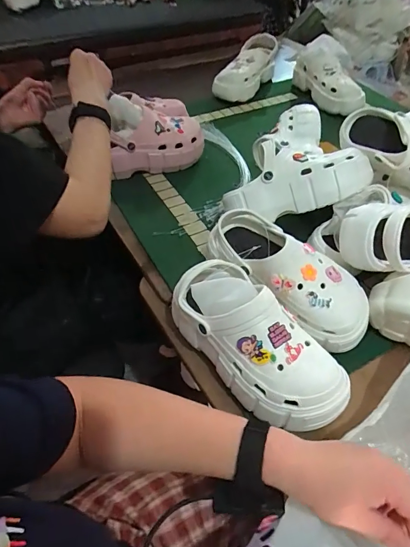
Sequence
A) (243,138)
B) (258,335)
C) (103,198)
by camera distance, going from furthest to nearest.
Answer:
(243,138) → (103,198) → (258,335)

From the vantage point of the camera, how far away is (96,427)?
35.7 cm

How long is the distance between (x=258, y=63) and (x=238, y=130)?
0.659 ft

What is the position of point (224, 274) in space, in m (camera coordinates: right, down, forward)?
(0.027, 0.001, 0.498)

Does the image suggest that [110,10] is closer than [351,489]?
No

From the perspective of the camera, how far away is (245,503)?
35.6 cm

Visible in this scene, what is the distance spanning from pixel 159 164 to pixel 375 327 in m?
0.534

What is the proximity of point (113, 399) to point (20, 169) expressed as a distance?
1.226 ft

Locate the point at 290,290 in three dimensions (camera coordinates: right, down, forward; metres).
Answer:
(0.115, 0.023, 0.499)

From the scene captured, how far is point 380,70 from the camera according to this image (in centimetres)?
132.3

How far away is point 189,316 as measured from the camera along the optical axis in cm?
48.7

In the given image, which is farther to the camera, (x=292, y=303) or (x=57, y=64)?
(x=57, y=64)

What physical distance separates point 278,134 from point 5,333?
65.9 centimetres

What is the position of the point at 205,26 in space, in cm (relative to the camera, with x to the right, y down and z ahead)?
(0.4, -86.5, 134.5)

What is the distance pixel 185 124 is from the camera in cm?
81.9

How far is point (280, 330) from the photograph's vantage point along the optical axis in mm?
445

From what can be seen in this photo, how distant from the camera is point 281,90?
1.120 meters

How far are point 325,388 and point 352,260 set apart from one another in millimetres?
216

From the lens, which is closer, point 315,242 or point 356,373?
point 356,373

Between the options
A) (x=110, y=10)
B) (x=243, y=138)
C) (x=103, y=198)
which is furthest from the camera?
(x=110, y=10)

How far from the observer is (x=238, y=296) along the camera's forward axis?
18.63 inches

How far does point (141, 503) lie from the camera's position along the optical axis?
1.648 feet

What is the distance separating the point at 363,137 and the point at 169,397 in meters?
0.567
